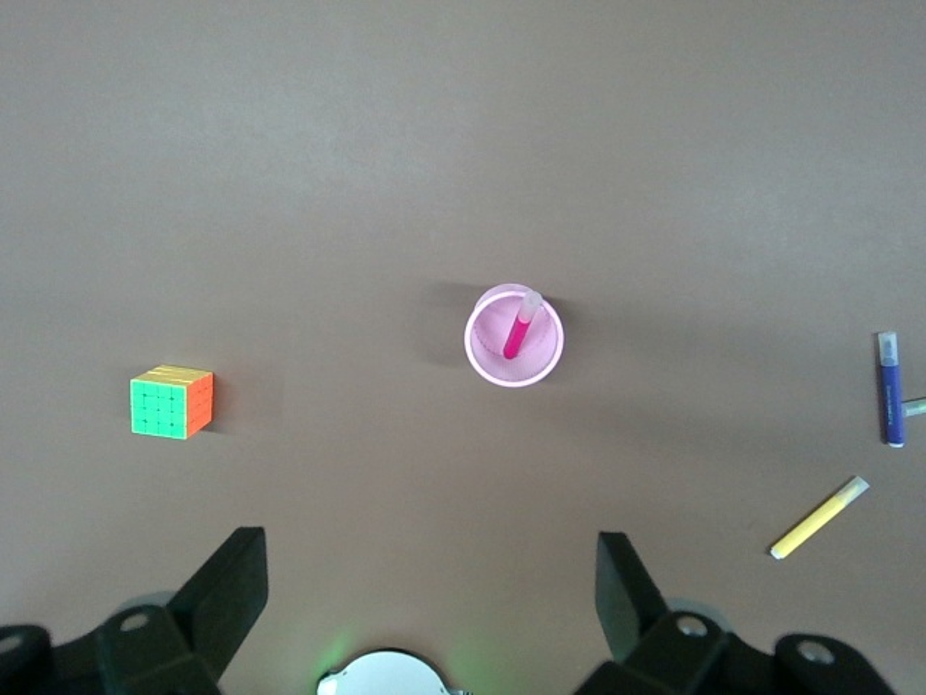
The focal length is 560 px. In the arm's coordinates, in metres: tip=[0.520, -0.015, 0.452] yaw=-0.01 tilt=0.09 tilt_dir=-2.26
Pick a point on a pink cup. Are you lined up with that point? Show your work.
Pink cup: pixel (489, 322)
Spot straight below the gripper: (481, 347)
Error right in the picture ~ 0.009 m
Error up in the picture ~ 0.024 m
Picture right, in the arm's axes = (cos(yaw), sin(yaw)) = (cos(-0.01), sin(-0.01)) = (1.000, -0.010)
Picture up, in the arm's axes = (-sin(yaw), cos(yaw)) = (0.010, 1.000)
Move = error right * picture right + error up * picture up = 0.009 * (1.000, -0.010) + 0.024 * (0.010, 1.000) = (0.009, 0.024) m
Target = tip + move = (0.520, -0.015) + (0.009, 0.024) = (0.529, 0.009) m
Distance to move = sqrt(0.009**2 + 0.024**2) = 0.026 m
Lined up (within 0.02 m)? 0.026 >= 0.02, so no
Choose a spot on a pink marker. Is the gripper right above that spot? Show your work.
Pink marker: pixel (531, 300)
Spot straight below the gripper: (481, 347)
Error right in the picture ~ 0.048 m
Error up in the picture ~ 0.052 m
Picture right, in the arm's axes = (cos(yaw), sin(yaw)) = (cos(-0.01), sin(-0.01)) = (1.000, -0.010)
Picture up, in the arm's axes = (-sin(yaw), cos(yaw)) = (0.010, 1.000)
Move = error right * picture right + error up * picture up = 0.048 * (1.000, -0.010) + 0.052 * (0.010, 1.000) = (0.049, 0.052) m
Target = tip + move = (0.520, -0.015) + (0.049, 0.052) = (0.569, 0.037) m
Distance to move = sqrt(0.049**2 + 0.052**2) = 0.071 m
Lined up (within 0.02 m)? 0.071 >= 0.02, so no
